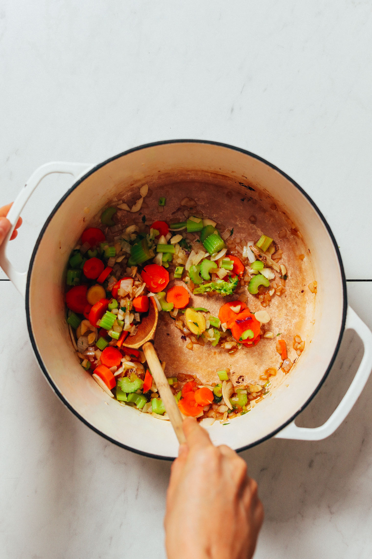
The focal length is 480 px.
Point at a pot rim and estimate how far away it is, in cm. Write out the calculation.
Location: (162, 143)
Endpoints: (25, 302), (345, 278)
Size in pixels = √((345 - 25)² + (302 - 278)²) = 321 px
Physical size ≈ 25.9 cm
Distance = focal length · physical size / size in pixels = 480 · 25.9 / 321 = 38.7 cm
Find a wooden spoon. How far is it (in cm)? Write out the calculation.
Location: (156, 366)
Endpoints: (149, 298), (181, 443)
Size in pixels = √((181 - 149)² + (443 - 298)²) = 148 px
Physical size ≈ 13.5 cm
Distance = focal length · physical size / size in pixels = 480 · 13.5 / 148 = 43.8 cm
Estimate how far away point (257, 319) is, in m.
0.470
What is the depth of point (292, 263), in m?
0.474
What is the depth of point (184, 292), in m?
0.476
